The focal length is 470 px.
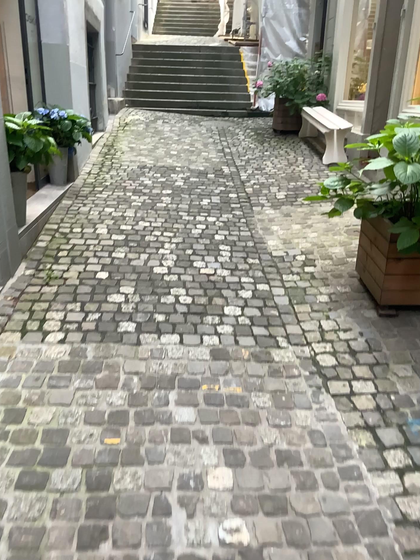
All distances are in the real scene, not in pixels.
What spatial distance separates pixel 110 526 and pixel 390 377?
1430mm

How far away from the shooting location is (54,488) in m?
1.60

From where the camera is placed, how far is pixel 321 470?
5.81 feet

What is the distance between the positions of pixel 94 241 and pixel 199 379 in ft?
5.75

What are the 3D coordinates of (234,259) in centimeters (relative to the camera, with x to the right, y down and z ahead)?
(18, -15, 344)

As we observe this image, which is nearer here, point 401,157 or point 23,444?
point 23,444

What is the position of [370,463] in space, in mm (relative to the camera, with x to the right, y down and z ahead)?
(612, 701, 1807)

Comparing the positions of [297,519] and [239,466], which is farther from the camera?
[239,466]

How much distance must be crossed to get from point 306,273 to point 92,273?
1443 millimetres

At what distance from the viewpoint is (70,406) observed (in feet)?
6.41

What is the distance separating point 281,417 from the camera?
201cm

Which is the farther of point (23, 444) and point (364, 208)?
point (364, 208)

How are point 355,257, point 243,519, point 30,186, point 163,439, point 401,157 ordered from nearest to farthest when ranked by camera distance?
point 243,519, point 163,439, point 401,157, point 355,257, point 30,186

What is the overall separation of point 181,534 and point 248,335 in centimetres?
123

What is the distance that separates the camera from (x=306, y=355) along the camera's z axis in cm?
243

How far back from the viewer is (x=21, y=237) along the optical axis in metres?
3.20

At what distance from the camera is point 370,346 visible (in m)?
2.48

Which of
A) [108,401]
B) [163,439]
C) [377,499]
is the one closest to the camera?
[377,499]

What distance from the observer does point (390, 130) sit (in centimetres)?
234

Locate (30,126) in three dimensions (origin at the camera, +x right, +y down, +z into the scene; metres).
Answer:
(-1.12, -0.96, 2.94)

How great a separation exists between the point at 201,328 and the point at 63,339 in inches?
28.6

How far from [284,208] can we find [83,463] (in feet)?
10.7

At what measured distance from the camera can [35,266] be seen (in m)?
3.09
